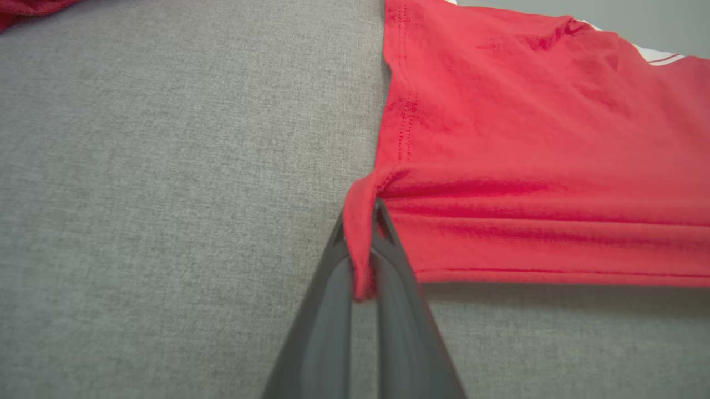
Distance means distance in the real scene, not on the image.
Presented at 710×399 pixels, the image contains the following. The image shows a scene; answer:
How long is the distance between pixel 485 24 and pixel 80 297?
331 millimetres

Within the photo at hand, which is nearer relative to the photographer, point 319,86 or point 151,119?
point 151,119

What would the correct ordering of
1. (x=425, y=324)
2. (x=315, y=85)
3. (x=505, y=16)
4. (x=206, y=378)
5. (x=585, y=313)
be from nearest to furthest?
(x=425, y=324), (x=206, y=378), (x=585, y=313), (x=315, y=85), (x=505, y=16)

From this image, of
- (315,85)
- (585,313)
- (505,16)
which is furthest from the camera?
(505,16)

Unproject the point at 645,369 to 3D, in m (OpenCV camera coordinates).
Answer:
(0.134, 0.083, 0.114)

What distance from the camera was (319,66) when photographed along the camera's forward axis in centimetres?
17.4

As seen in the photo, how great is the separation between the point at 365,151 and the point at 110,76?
14.6 centimetres

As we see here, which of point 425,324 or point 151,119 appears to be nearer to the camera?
point 425,324

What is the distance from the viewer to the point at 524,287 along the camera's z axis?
0.402ft

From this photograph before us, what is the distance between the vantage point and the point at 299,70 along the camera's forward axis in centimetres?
16.9

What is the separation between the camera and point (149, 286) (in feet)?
0.33

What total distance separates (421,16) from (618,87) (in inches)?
6.80

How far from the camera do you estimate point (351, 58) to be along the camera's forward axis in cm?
18.4

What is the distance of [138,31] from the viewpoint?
16.7cm

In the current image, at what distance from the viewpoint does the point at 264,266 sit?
0.11 metres

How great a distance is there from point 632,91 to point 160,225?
0.34 m

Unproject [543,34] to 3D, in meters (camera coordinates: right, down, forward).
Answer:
(0.176, -0.146, 0.244)

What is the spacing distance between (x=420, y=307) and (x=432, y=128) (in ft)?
0.40

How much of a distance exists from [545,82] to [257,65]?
0.693 feet

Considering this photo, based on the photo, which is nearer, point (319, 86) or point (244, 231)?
point (244, 231)

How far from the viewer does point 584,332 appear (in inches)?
4.63

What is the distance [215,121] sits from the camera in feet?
0.45

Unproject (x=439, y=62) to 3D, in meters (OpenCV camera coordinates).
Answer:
(0.062, -0.094, 0.196)
